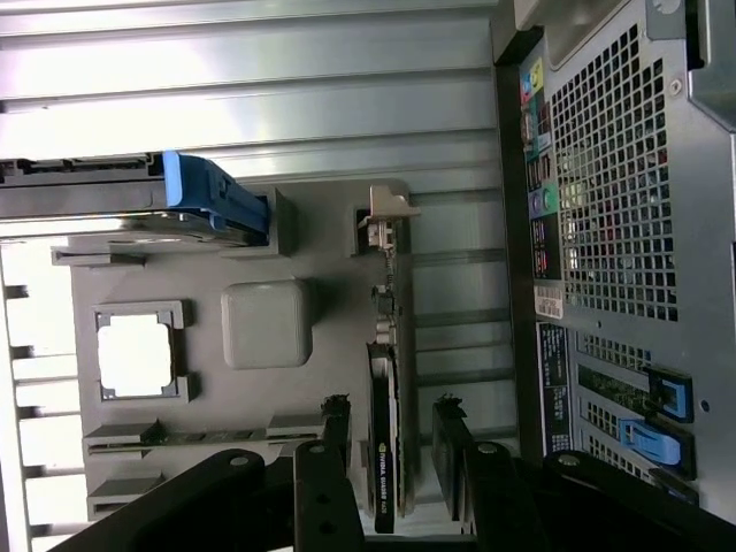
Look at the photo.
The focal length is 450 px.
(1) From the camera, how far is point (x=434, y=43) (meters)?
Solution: roughly 0.292 meters
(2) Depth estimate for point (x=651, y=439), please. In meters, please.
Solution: roughly 0.167 meters
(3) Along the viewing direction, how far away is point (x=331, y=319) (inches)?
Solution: roughly 11.6 inches
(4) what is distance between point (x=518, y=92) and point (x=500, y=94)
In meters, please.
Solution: roughly 0.010 meters
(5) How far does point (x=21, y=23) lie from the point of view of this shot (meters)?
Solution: roughly 0.292 meters
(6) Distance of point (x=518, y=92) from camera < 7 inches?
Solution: no
